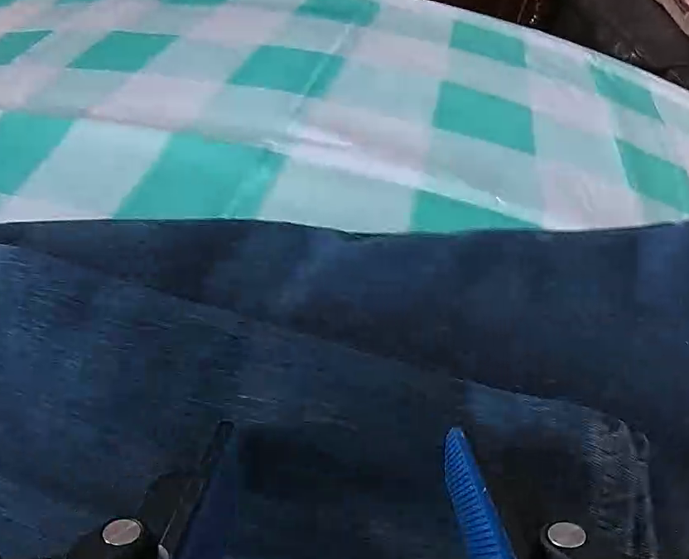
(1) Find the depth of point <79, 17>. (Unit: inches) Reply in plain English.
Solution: In camera coordinates, point <79, 17> has a depth of 12.0 inches.
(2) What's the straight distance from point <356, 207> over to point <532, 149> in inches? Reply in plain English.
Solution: A string stretched from point <356, 207> to point <532, 149> would measure 4.4 inches.
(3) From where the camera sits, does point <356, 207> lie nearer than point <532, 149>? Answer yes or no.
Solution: yes
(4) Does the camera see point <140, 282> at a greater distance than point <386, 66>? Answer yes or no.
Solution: no
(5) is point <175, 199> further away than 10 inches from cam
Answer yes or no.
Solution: no
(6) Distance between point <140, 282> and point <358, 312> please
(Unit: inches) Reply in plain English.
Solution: Taking depth into account, point <140, 282> and point <358, 312> are 2.6 inches apart.
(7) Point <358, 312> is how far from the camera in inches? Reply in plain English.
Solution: The estimated depth of point <358, 312> from the camera is 5.6 inches.
